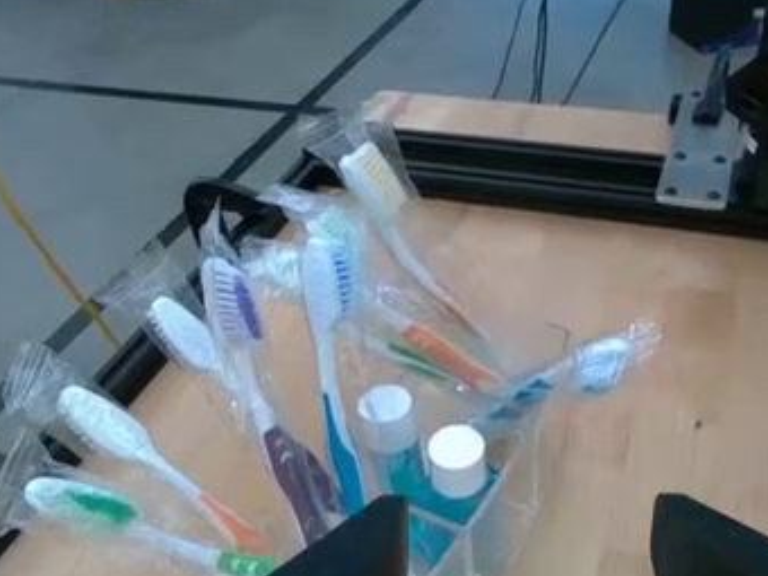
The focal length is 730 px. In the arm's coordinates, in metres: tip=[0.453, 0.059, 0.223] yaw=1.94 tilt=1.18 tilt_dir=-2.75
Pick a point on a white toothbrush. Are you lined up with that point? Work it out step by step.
White toothbrush: at (109, 430)
Spot straight below the gripper: below the picture
Gap right in the picture ≈ -0.129 m
Gap up in the picture ≈ 0.099 m
Picture right, in the arm's axes = (cos(yaw), sin(yaw)) = (cos(1.94), sin(1.94)) = (-0.361, 0.933)
Picture up, in the arm's axes = (-sin(yaw), cos(yaw)) = (-0.933, -0.361)
Move = gap right × picture right + gap up × picture up = -0.129 × (-0.361, 0.933) + 0.099 × (-0.933, -0.361) = (-0.046, -0.156) m
Target = tip + move = (0.453, 0.059) + (-0.046, -0.156) = (0.407, -0.097) m
Distance to move = √((-0.046)² + (-0.156)²) = 0.163 m
Lined up (within 0.02 m)? 0.163 ≥ 0.02, so no
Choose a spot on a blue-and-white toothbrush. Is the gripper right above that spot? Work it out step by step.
Blue-and-white toothbrush: at (326, 274)
Spot straight below the gripper: below the picture
Gap right in the picture ≈ -0.057 m
Gap up in the picture ≈ 0.136 m
Picture right, in the arm's axes = (cos(yaw), sin(yaw)) = (cos(1.94), sin(1.94)) = (-0.361, 0.933)
Picture up, in the arm's axes = (-sin(yaw), cos(yaw)) = (-0.933, -0.361)
Move = gap right × picture right + gap up × picture up = -0.057 × (-0.361, 0.933) + 0.136 × (-0.933, -0.361) = (-0.106, -0.102) m
Target = tip + move = (0.453, 0.059) + (-0.106, -0.102) = (0.347, -0.043) m
Distance to move = √((-0.106)² + (-0.102)²) = 0.147 m
Lined up (within 0.02 m)? 0.147 ≥ 0.02, so no
